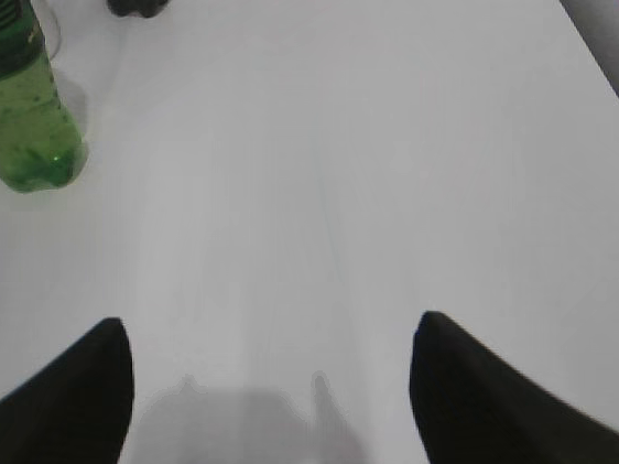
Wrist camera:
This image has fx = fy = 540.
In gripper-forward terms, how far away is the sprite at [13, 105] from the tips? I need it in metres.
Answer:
0.21 m.
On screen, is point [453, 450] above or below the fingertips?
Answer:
Below.
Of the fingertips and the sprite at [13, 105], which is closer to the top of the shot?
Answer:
The sprite at [13, 105].
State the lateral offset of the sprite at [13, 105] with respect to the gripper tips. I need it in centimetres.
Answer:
Left: 14 cm.
